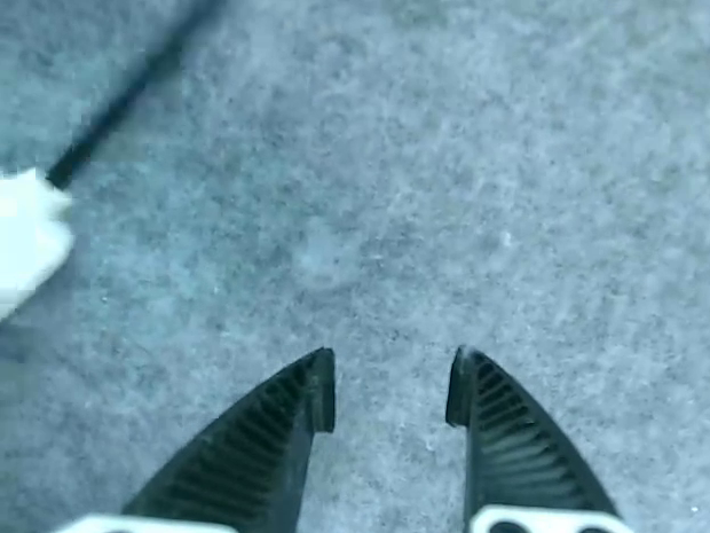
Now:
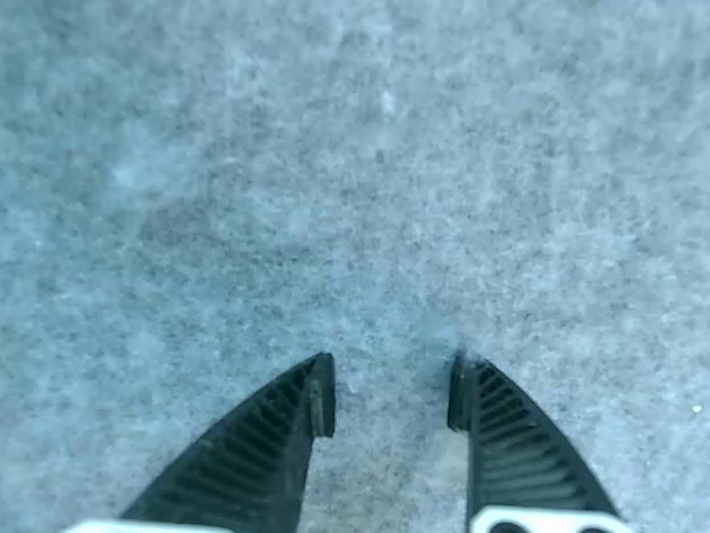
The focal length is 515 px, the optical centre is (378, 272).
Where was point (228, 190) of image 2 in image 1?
[369, 277]
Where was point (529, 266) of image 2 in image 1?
[583, 374]
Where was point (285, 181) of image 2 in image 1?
[414, 278]
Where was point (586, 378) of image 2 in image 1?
[611, 469]
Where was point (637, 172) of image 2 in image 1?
[676, 318]
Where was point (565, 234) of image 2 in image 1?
[615, 355]
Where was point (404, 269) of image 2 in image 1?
hidden
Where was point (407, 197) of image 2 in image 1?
[501, 306]
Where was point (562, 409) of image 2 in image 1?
hidden
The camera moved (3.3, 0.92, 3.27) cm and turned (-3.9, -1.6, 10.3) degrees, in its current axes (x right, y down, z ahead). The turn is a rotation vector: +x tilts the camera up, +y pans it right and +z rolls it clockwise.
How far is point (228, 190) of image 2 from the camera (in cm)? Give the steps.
Match in image 1: (369, 277)
Lens distortion: small
Corrected for the turn = (369, 277) rotated by (3.9, 1.6, -10.3) degrees = (381, 242)
Parallax in x = 381 - 228 = 153 px
Pixels from centre = 381 - 378 = 3 px
Depth = (focal length * move right - pixels from centre * move ahead) / parallax = (515 * 3.3 - 3 * 3.27) / 153 = (1699.5 - 9.81) / 153 = 1689.69 / 153 = 11.0 cm
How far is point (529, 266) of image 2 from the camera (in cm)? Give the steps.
Match in image 1: (583, 374)
Lens distortion: small
Corrected for the turn = (583, 374) rotated by (3.9, 1.6, -10.3) degrees = (610, 300)
Parallax in x = 610 - 529 = 81 px
Pixels from centre = 610 - 378 = 232 px
Depth = (focal length * move right - pixels from centre * move ahead) / parallax = (515 * 3.3 - 232 * 3.27) / 81 = (1699.5 - 758.64) / 81 = 940.86 / 81 = 11.6 cm
